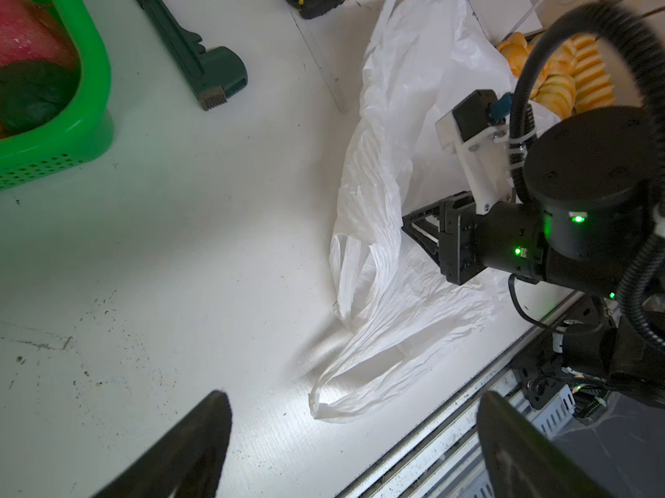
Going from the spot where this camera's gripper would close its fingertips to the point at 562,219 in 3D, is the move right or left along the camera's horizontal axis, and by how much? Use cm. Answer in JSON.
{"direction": "right", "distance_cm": 11.3}

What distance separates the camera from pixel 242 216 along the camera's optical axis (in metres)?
0.313

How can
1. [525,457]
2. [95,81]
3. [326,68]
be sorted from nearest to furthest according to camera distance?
[525,457] → [95,81] → [326,68]

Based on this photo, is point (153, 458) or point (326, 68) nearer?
point (153, 458)

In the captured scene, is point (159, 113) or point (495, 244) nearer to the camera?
point (495, 244)

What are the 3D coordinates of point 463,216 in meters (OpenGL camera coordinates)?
(0.108, 0.025, -0.219)

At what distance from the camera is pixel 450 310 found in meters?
0.319

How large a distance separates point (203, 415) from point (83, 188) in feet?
0.992

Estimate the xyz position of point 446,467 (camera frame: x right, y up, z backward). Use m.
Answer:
(0.138, -0.246, -0.323)

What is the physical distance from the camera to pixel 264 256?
0.312 m

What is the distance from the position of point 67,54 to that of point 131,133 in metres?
0.067

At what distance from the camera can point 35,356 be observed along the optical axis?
0.266 metres

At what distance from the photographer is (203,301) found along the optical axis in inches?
11.64

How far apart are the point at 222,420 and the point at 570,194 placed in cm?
17.2

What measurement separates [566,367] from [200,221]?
498 millimetres

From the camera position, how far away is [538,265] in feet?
0.638

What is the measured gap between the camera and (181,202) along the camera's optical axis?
0.303m

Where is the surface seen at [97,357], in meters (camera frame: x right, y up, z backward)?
(-0.212, -0.093, -0.274)

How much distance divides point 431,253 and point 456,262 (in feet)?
0.208

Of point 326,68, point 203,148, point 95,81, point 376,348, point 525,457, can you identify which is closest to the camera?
point 525,457

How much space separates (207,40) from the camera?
32.9 cm

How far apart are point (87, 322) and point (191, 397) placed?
11.4cm

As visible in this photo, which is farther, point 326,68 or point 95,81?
point 326,68

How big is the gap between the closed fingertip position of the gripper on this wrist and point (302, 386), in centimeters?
23.1

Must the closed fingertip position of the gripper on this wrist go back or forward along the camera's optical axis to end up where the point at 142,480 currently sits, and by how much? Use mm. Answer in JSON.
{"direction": "back", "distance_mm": 31}

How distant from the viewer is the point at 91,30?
21.5 cm

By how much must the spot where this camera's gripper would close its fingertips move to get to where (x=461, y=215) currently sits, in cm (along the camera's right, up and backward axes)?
(9.9, 7.6, -12.5)
